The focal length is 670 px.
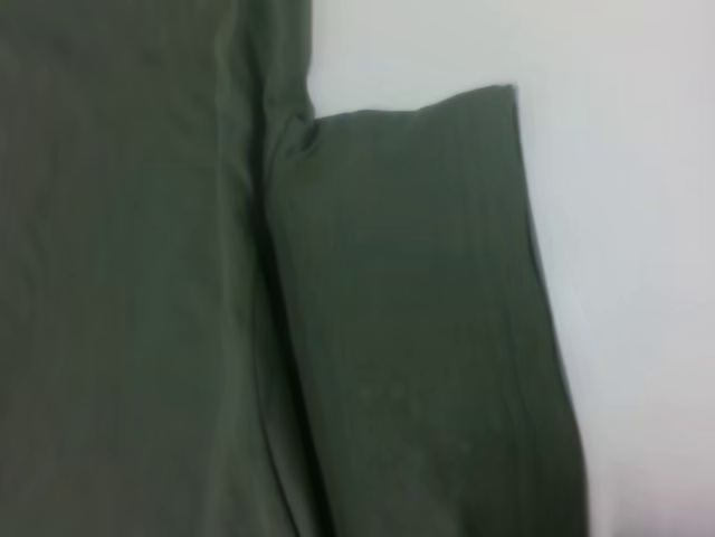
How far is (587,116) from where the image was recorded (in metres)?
0.214

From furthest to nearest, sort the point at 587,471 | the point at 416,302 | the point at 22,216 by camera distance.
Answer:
1. the point at 22,216
2. the point at 416,302
3. the point at 587,471

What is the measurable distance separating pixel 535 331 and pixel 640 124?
70 mm

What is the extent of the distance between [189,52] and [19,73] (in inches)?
4.96

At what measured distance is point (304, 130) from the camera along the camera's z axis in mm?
260

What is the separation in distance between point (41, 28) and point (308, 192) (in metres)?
0.212

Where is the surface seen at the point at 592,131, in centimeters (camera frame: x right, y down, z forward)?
(7.1, -4.3, 21.2)

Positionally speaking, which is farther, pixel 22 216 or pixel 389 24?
pixel 22 216

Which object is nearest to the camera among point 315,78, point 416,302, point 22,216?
point 416,302

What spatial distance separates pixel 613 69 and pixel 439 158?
0.060 metres

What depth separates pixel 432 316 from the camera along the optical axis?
0.226m

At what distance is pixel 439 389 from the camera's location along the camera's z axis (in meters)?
0.220

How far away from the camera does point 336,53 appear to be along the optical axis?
0.879ft

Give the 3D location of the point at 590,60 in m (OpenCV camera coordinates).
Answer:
(0.072, -0.066, 0.216)

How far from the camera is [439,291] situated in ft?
0.741

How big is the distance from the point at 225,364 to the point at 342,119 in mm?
102

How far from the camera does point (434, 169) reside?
9.17 inches

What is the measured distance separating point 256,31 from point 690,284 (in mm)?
192

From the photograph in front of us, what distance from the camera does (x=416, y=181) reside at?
236 mm

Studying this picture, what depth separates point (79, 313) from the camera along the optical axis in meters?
0.314

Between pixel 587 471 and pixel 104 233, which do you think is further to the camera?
pixel 104 233

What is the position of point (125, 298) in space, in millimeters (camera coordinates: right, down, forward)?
(-106, 12, 301)

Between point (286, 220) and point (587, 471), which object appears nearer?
point (587, 471)
